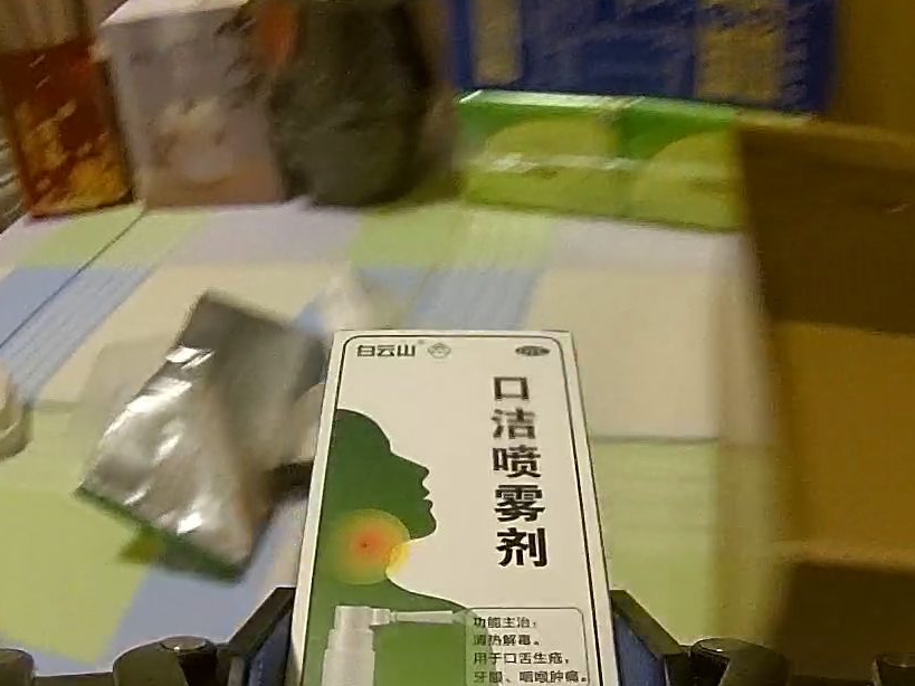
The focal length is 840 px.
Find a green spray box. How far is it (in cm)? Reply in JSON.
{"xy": [455, 675], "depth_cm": 11.8}
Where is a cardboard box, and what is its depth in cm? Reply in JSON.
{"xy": [622, 34], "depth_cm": 52.0}
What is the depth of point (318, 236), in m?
0.612
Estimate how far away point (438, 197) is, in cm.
65.6
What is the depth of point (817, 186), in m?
0.419
